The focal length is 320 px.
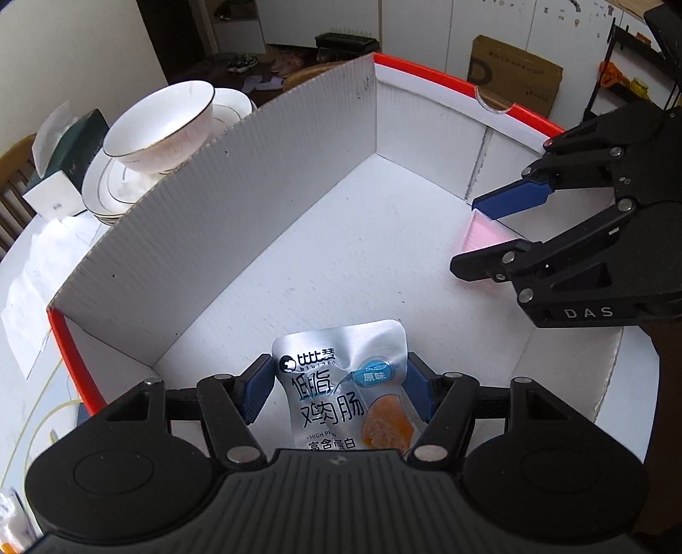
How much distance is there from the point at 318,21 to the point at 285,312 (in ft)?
6.967

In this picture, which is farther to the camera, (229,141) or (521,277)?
(229,141)

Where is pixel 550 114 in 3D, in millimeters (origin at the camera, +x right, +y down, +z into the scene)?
(1079, -853, 1171)

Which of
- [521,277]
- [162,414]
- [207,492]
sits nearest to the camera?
[207,492]

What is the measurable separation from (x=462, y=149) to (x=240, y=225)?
0.174m

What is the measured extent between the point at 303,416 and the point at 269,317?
0.095 m

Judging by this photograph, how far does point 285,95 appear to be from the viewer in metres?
0.172

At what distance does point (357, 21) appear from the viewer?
4.565ft

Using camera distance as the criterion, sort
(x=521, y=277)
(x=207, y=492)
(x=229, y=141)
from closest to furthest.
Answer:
(x=207, y=492), (x=521, y=277), (x=229, y=141)

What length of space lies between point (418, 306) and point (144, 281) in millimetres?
177

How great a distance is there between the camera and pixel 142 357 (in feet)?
0.617

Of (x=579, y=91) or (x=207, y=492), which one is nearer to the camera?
(x=207, y=492)

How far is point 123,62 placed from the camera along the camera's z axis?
0.700 meters

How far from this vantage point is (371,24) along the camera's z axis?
1.366 metres

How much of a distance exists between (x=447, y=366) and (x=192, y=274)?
0.176 meters

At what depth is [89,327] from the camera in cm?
14.0

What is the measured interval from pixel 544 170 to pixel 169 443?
0.202 metres

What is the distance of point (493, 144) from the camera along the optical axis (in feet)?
0.632

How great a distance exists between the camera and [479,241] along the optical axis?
18.1 cm

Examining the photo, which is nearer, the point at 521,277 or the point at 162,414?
the point at 162,414

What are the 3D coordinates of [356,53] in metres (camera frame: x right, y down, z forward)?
(0.110, -1.342, 1.500)

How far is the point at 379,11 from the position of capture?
1.273m

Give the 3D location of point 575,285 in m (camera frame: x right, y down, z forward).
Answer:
(0.089, 0.001, 0.095)
